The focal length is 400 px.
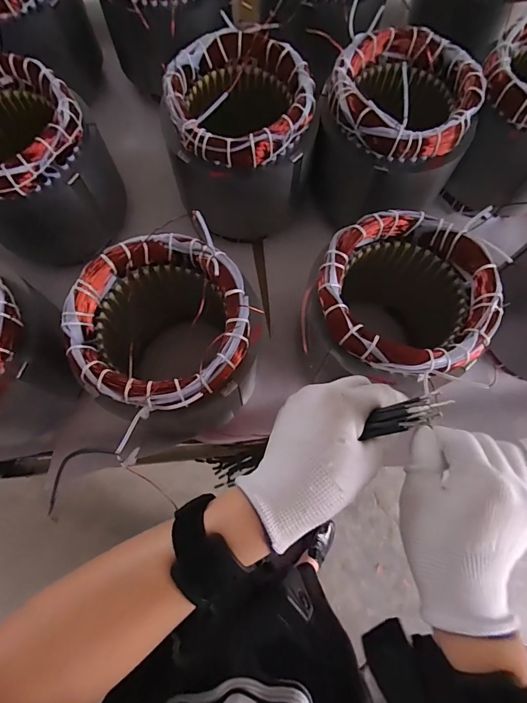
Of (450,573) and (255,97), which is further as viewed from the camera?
(255,97)

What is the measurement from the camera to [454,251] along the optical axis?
0.331 metres

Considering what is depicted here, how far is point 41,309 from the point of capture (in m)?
0.335

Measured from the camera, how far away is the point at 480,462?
23.4cm

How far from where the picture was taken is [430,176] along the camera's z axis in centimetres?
40.4

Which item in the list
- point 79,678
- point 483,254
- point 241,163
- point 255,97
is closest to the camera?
point 79,678

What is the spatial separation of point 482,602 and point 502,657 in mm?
27

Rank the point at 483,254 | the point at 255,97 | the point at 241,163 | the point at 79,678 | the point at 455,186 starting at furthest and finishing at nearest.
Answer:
the point at 455,186 > the point at 255,97 > the point at 241,163 > the point at 483,254 > the point at 79,678

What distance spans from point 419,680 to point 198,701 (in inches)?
8.64

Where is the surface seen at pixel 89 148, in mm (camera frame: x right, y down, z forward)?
(-171, -199, 391)

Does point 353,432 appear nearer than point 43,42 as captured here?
Yes

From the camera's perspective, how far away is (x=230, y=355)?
0.948 ft

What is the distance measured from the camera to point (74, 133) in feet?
1.200

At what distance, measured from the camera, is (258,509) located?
23.0cm

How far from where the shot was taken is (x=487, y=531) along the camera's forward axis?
22.3 centimetres

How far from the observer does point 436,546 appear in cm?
23.6

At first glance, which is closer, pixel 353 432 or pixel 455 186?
pixel 353 432

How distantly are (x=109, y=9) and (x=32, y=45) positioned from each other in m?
0.101

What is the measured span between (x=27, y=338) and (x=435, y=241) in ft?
1.133

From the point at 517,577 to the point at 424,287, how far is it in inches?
45.76

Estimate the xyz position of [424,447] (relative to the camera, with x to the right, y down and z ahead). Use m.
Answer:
(0.108, 0.064, 0.267)

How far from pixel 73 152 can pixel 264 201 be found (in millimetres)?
189

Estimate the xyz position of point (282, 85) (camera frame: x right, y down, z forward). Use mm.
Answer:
(19, -271, 406)
